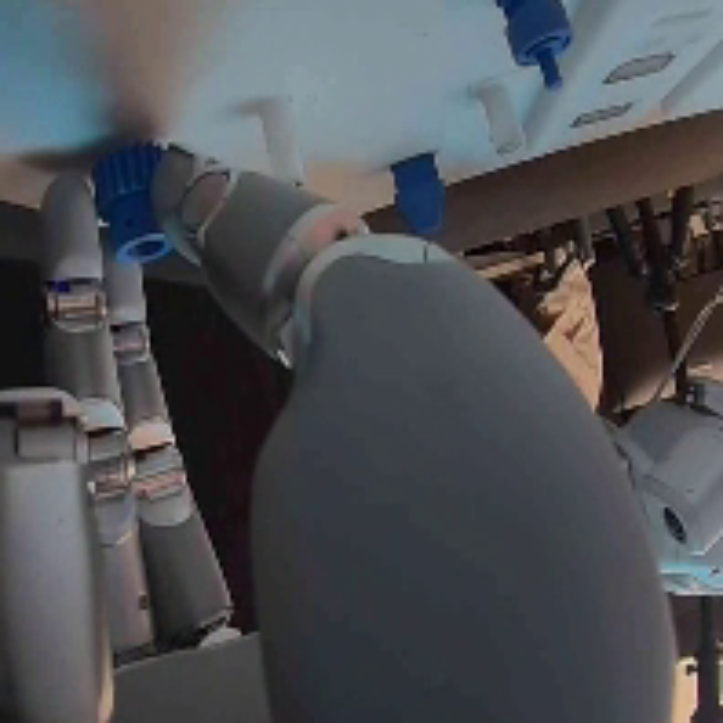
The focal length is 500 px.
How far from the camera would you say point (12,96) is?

7.4 centimeters

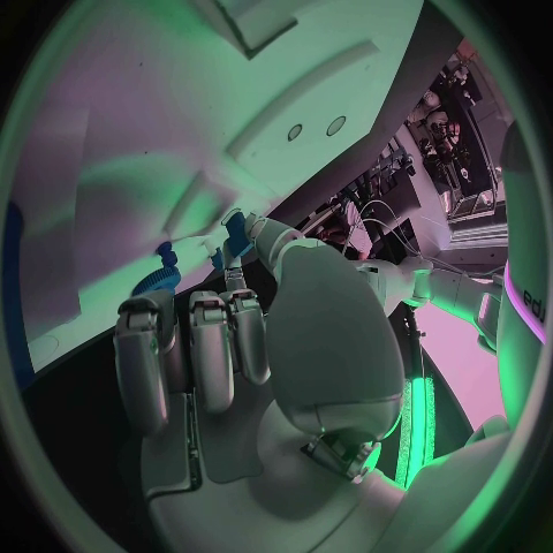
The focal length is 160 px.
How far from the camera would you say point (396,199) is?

102.5 centimeters

